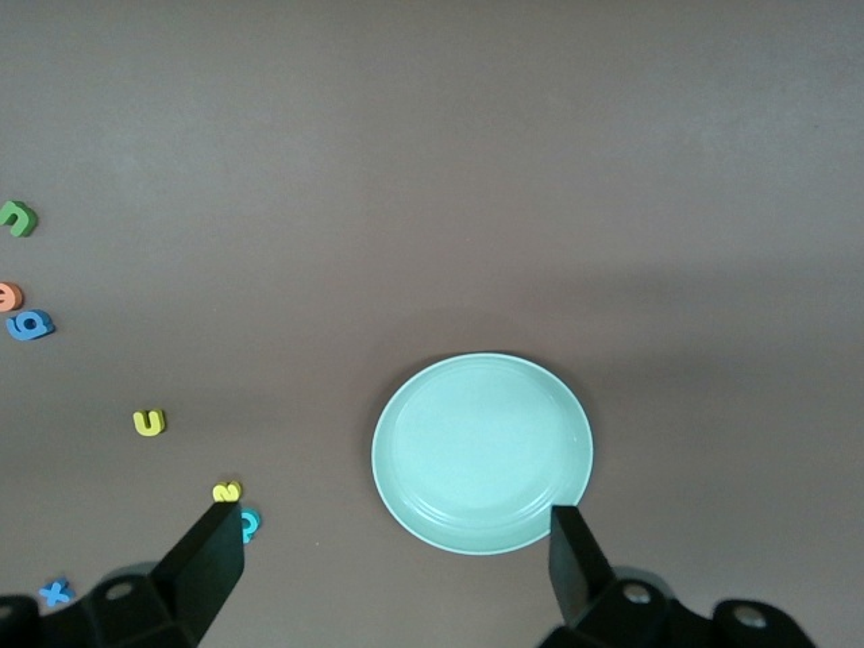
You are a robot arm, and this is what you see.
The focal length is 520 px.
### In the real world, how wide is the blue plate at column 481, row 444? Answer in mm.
That'd be about 197 millimeters.

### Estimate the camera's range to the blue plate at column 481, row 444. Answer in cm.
The camera is 48.7 centimeters from the blue plate at column 481, row 444.

